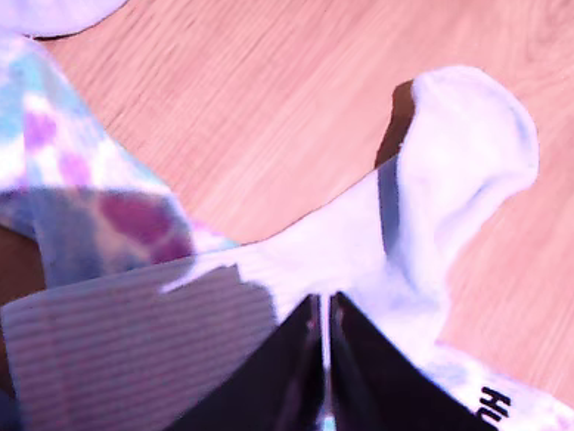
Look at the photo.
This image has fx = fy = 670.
1. Which is nearer in depth, the point at [478, 195] or the point at [173, 334]?
It looks like the point at [173, 334] is nearer.
2. Which is nearer in depth, the point at [326, 198] or the point at [152, 353]?
It looks like the point at [152, 353] is nearer.
3. Which is nearer in depth, the point at [526, 143] or the point at [229, 350]?
It looks like the point at [229, 350] is nearer.
4. How far is the point at [152, 353] to the point at [478, 195] (inches)?
That's roughly 5.7 in.
5. From the point at [326, 198], how far is the point at [229, 350] (inches)?
~3.0 in
6. distance camera the point at [441, 142]
Use inches.
10.7 in.
